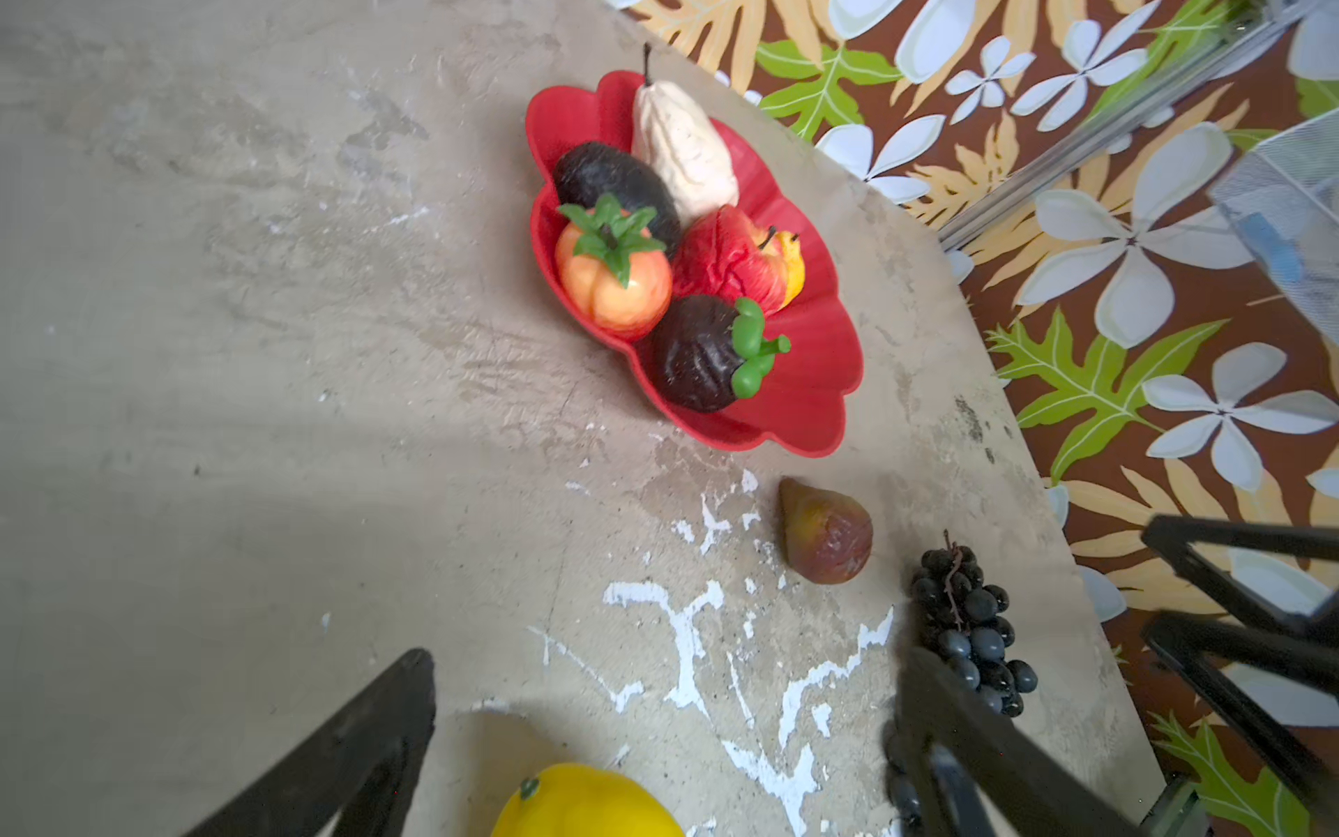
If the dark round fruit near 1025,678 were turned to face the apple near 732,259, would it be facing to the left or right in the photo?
Left.
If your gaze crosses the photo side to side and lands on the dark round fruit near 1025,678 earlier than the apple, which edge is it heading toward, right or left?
Left.
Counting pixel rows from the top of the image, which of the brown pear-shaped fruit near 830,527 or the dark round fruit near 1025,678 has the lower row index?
The brown pear-shaped fruit.
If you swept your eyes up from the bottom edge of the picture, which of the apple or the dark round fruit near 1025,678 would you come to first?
The dark round fruit.
